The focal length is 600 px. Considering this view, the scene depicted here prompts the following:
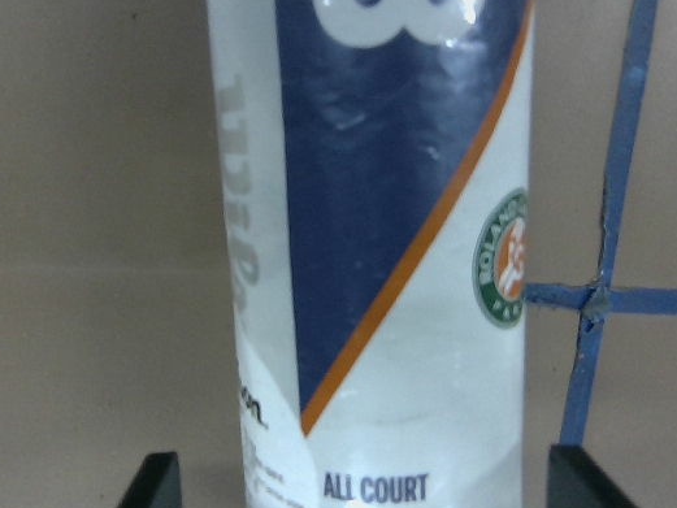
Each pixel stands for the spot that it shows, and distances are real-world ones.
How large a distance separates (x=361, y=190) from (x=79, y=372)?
0.399 feet

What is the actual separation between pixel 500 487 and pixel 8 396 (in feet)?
0.468

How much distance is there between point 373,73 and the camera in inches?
4.02

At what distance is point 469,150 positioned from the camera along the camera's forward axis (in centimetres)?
11.0

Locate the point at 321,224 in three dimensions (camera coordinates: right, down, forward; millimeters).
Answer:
(-3, -6, 110)

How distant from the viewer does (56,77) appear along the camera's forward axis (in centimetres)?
16.3

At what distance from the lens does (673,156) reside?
21.6 cm

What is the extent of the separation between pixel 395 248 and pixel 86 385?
12.1 centimetres

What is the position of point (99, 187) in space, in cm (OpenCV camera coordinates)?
(-6.9, -1.9, 17.2)

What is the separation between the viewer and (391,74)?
102 millimetres

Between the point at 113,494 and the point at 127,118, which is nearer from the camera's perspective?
the point at 127,118

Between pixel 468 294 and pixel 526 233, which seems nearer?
pixel 468 294

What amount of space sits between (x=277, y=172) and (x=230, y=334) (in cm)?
9.4

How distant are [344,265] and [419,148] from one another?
2.5cm

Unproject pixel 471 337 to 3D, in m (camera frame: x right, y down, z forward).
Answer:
(0.026, 0.017, 0.121)

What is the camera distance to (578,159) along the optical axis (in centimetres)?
20.7

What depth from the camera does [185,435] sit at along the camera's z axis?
19.5 centimetres

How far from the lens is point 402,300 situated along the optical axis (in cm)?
11.5

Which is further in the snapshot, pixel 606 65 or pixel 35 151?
pixel 606 65

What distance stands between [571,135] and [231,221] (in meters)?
0.134

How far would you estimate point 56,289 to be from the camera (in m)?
0.175

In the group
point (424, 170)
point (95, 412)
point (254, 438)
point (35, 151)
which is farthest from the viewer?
point (95, 412)

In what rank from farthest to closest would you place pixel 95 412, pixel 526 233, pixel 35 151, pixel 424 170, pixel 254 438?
pixel 526 233 > pixel 95 412 > pixel 35 151 > pixel 254 438 > pixel 424 170
